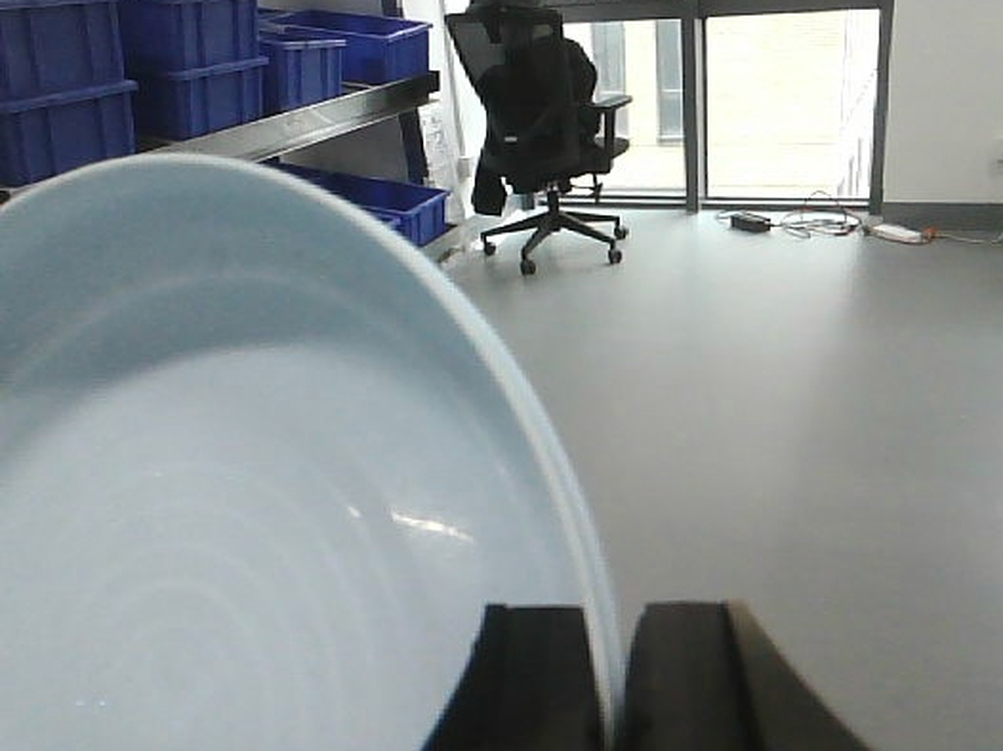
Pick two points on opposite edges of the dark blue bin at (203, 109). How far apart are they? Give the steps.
Physical size ≈ 14.8 cm
Endpoints: (197, 69), (207, 133)
Size in the image = √((207 - 197)² + (133 - 69)²) = 65 px
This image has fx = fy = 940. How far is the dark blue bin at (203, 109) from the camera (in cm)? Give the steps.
Depth = focal length · physical size / size in the image = 940 · 14.8 / 65 = 214.0 cm
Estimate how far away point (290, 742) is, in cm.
15.6
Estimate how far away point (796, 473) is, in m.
2.174
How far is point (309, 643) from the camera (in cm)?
15.7
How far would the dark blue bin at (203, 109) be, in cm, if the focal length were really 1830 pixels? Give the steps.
Depth = focal length · physical size / size in the image = 1830 · 14.8 / 65 = 416.7 cm
